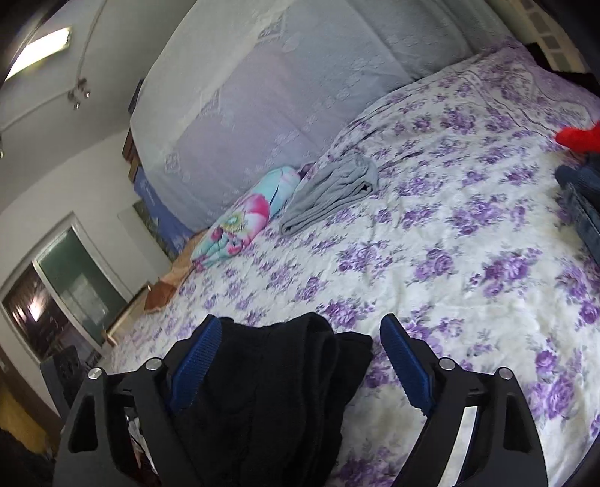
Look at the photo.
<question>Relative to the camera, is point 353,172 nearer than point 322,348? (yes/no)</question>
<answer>no</answer>
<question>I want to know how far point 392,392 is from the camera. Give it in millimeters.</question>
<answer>Point 392,392 lies at roughly 124 mm from the camera.</answer>
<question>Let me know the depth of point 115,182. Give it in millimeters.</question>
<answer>From the lens, point 115,182 is about 1579 mm away.</answer>
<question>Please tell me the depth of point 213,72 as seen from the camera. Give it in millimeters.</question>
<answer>The camera's distance to point 213,72 comes out to 733 mm.</answer>
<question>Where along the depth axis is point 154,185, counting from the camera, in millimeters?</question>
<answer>Point 154,185 appears at a camera distance of 1247 mm.</answer>
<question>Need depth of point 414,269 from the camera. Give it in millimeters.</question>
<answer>The distance from the camera to point 414,269 is 206 mm.</answer>
